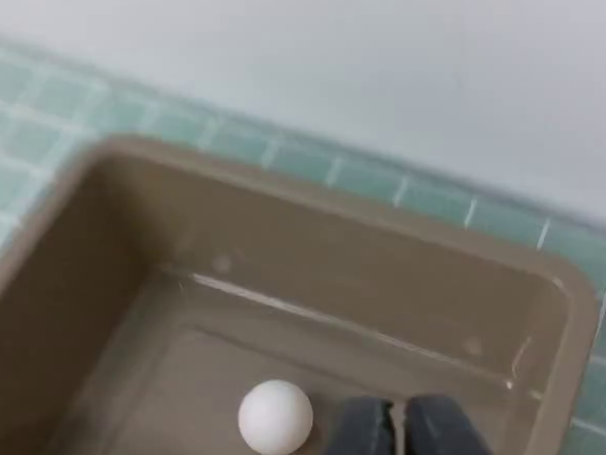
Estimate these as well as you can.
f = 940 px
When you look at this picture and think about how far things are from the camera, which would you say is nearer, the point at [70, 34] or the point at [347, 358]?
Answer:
the point at [347, 358]
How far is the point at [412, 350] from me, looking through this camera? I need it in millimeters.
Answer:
535 millimeters
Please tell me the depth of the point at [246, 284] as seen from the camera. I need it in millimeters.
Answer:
564 millimeters
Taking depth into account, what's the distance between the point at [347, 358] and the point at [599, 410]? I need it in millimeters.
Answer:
140 millimeters
